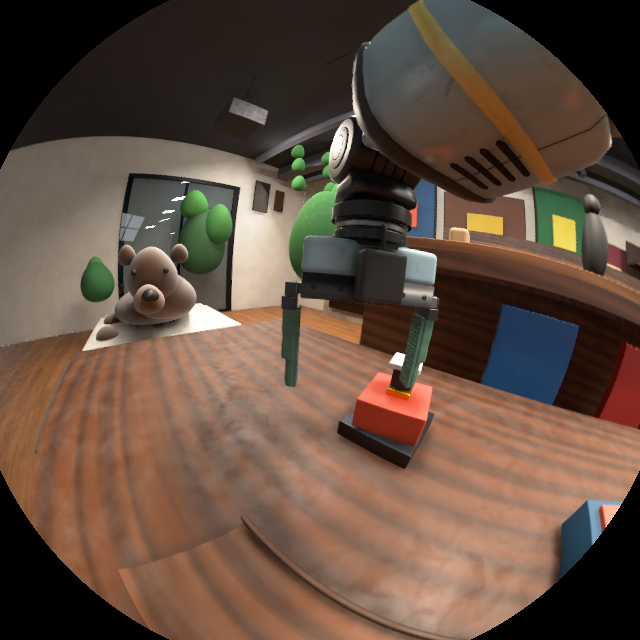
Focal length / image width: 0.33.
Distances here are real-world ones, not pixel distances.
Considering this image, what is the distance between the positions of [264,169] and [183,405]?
5.465m

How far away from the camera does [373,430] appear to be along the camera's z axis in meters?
0.240

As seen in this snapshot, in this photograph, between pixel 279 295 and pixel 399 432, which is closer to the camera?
pixel 399 432

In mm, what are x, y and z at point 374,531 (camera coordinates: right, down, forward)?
(51, 200, 125)

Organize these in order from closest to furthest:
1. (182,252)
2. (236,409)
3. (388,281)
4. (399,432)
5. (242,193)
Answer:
(388,281)
(399,432)
(236,409)
(182,252)
(242,193)

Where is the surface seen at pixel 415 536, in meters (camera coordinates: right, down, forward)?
(0.091, 0.206, 0.112)

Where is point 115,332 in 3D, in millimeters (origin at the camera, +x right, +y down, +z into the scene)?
(-2004, 123, 1402)

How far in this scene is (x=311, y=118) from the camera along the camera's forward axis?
7.660 feet

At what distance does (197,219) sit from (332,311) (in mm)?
3271

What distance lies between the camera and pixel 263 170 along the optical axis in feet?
13.430

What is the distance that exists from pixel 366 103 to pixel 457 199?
402.6 cm

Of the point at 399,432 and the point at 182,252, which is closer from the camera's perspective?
the point at 399,432

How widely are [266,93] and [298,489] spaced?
3695 millimetres

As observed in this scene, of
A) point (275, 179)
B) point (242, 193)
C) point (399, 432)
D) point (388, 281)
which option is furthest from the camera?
point (275, 179)

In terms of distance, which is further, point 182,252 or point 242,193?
point 242,193

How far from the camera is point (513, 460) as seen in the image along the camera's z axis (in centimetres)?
17.1

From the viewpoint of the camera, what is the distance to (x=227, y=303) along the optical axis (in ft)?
14.234

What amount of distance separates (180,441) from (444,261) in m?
0.659

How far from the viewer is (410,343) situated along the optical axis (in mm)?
200

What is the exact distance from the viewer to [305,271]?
15.5 cm

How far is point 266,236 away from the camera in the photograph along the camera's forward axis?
4721 millimetres

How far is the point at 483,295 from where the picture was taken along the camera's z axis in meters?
0.622

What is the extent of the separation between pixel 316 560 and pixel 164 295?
1882 millimetres
